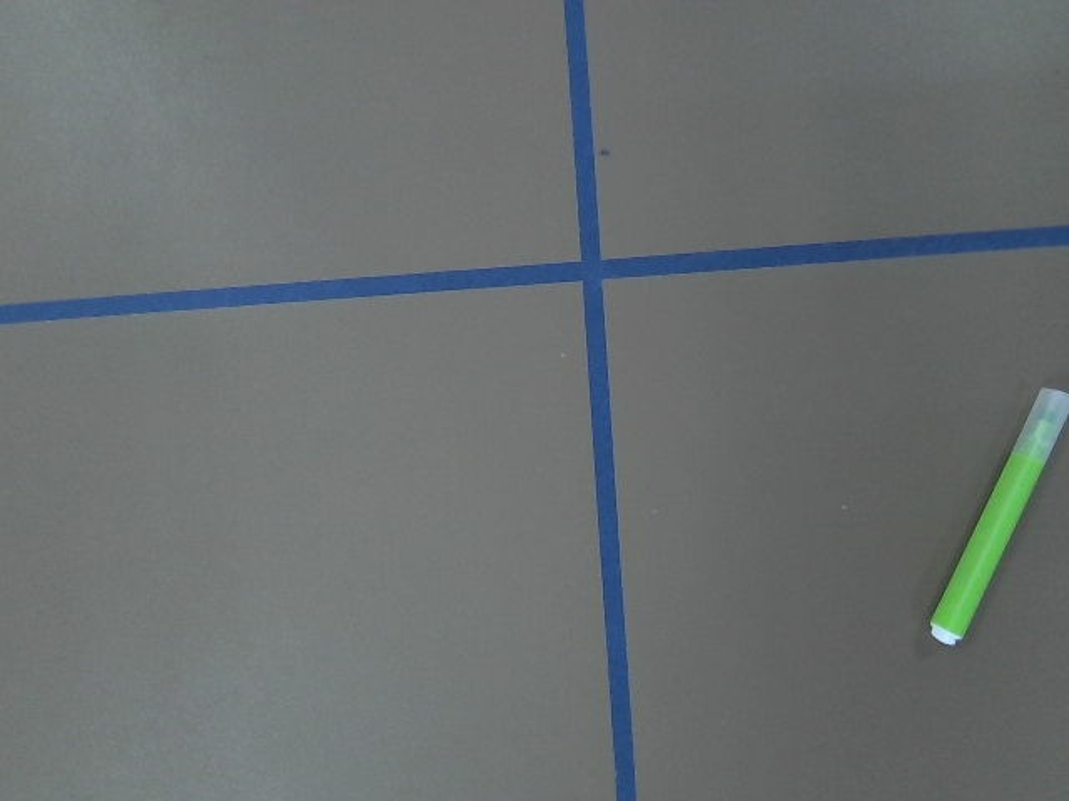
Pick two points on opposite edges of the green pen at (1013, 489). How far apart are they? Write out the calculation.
Physical span: about 13.7 cm
Edges: (940, 641), (1061, 391)
Span in pixels = sqrt((1061 - 940)^2 + (641 - 391)^2) = 278 px
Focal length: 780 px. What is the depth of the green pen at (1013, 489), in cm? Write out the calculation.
Distance = focal length * physical span / span in pixels = 780 * 13.7 / 278 = 38.4 cm
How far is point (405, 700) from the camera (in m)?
0.41
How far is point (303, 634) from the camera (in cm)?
40.9
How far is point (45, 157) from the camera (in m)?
0.41
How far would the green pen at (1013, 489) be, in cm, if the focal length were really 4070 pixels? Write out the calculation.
Distance = focal length * physical span / span in pixels = 4070 * 13.7 / 278 = 200.6 cm
